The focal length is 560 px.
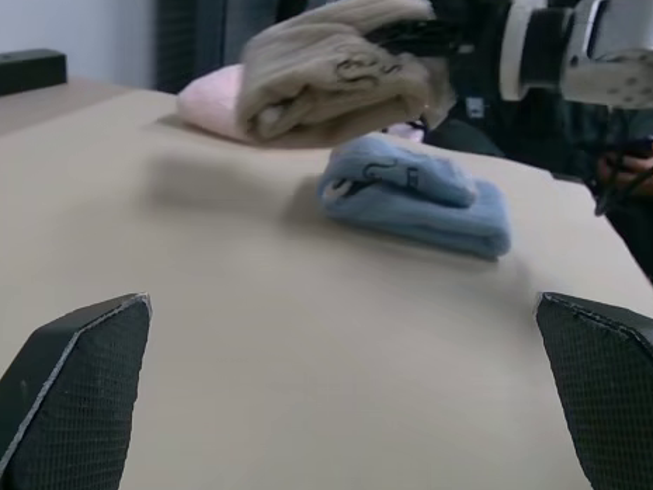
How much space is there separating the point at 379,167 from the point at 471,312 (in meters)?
0.148

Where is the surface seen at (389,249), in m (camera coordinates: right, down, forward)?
(0.047, 0.003, 0.421)

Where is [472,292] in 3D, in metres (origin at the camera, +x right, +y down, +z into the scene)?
(0.098, 0.032, 0.380)

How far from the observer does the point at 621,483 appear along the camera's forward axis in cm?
7.7

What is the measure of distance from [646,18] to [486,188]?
0.638 feet

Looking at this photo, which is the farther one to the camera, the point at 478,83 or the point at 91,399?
the point at 478,83

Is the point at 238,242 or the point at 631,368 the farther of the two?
the point at 238,242

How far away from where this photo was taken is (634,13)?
0.325m

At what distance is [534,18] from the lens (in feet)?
1.142

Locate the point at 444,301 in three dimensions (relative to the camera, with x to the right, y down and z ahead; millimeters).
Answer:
(76, 37, 364)

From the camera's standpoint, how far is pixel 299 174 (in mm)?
535

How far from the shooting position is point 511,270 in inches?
16.68

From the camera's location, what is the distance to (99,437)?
7.5 centimetres

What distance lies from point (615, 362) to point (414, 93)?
1.011 feet

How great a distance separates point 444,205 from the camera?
17.77 inches

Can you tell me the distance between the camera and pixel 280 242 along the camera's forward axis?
1.313 feet

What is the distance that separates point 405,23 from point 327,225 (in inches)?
6.12

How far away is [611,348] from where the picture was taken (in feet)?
0.265

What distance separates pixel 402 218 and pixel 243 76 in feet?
0.522

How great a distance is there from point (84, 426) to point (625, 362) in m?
0.074
